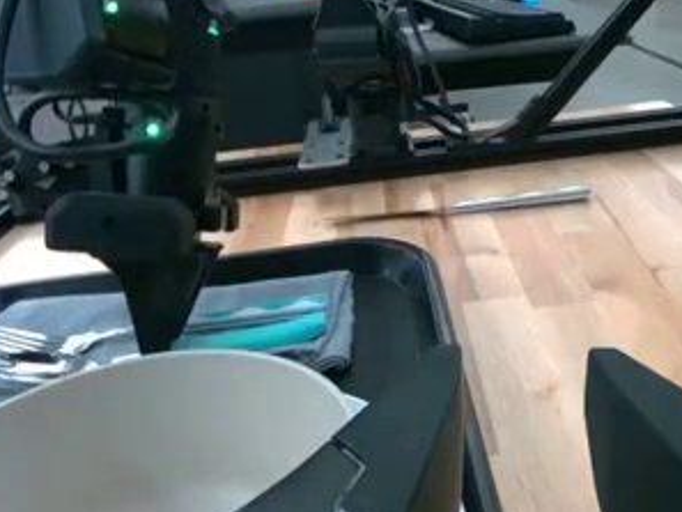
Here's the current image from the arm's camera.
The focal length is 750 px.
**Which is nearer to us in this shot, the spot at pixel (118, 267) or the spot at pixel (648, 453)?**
The spot at pixel (648, 453)

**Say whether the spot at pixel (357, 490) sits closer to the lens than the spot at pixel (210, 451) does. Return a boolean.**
True

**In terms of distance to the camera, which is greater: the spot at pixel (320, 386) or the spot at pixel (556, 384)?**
The spot at pixel (556, 384)

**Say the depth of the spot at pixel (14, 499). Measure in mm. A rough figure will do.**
326 millimeters

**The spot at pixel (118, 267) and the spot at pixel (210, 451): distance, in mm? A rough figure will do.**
109 millimeters

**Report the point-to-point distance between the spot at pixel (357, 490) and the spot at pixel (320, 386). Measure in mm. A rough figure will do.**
264 millimeters

